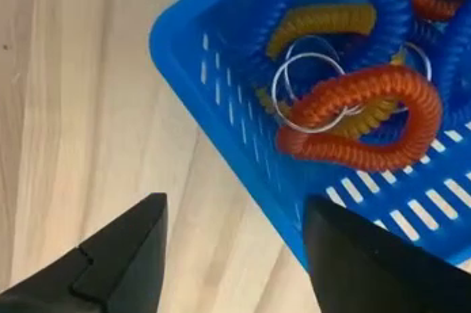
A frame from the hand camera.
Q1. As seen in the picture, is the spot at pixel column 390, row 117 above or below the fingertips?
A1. The spot at pixel column 390, row 117 appears above the fingertips in the picture.

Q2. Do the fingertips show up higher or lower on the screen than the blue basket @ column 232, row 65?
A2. The fingertips are lower in the picture.

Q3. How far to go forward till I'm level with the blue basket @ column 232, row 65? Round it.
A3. The blue basket @ column 232, row 65 is 0.05 meters ahead.

